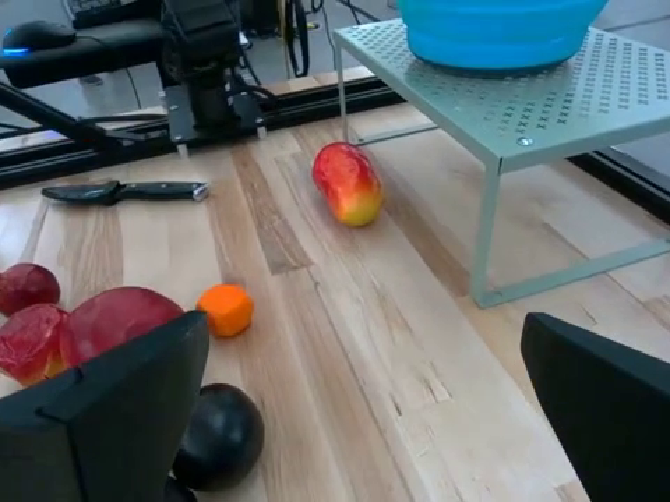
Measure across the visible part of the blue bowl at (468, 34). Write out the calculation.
Actual span ≈ 13.0 cm
Opposite edges: (408, 35), (584, 35)
Span in pixels = 584 - 408 = 176 px
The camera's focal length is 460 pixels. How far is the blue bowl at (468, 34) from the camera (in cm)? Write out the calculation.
Depth = focal length · actual span / span in pixels = 460 · 13.0 / 176 = 34.0 cm
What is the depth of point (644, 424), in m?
0.072
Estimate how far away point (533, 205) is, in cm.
45.2
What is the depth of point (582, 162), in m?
0.494
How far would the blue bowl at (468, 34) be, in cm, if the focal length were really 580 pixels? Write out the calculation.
Depth = focal length · actual span / span in pixels = 580 · 13.0 / 176 = 42.8 cm
